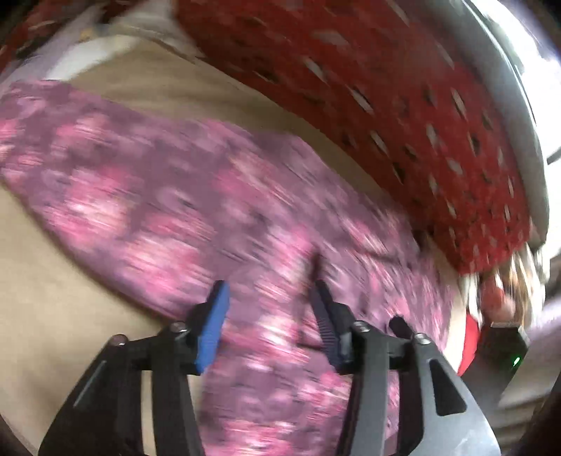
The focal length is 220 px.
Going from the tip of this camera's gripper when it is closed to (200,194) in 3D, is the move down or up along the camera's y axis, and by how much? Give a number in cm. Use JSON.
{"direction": "up", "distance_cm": 6.4}

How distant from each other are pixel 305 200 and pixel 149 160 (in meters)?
0.146

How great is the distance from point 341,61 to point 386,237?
25.8 centimetres

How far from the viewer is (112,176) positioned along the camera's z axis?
0.135 m

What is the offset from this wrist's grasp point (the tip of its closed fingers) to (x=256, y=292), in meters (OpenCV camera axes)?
(-0.011, 0.012, 0.029)

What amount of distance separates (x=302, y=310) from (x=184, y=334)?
0.394ft

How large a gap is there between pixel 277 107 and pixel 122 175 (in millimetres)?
208

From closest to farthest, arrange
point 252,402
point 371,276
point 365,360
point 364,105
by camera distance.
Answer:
point 365,360, point 252,402, point 371,276, point 364,105

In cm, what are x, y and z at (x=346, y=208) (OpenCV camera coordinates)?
(8.4, -2.5, 23.4)

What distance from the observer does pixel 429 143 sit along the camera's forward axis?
0.892 ft

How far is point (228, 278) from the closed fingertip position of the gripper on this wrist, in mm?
39

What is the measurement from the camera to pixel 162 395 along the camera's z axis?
4.2 centimetres

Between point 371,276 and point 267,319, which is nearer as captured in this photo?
point 267,319

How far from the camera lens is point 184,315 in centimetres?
13.0

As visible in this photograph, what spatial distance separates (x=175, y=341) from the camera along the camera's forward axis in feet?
0.219

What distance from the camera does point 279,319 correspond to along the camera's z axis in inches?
6.28

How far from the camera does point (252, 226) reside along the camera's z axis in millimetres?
177

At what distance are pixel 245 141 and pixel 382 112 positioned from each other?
230mm

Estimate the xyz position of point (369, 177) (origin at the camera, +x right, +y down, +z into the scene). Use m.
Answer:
(0.149, -0.081, 0.302)

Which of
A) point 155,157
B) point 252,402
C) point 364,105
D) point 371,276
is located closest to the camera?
point 252,402

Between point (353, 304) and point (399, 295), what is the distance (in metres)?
0.100

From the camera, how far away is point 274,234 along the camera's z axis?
0.182 metres

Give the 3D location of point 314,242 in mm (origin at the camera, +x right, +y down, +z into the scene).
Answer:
(40, 12, 200)

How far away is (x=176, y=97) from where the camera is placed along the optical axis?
18.8 centimetres

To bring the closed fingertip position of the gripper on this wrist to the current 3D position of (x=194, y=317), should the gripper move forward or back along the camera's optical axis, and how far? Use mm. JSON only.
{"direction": "back", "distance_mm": 47}

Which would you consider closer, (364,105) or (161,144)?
(161,144)

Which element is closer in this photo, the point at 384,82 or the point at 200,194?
the point at 200,194
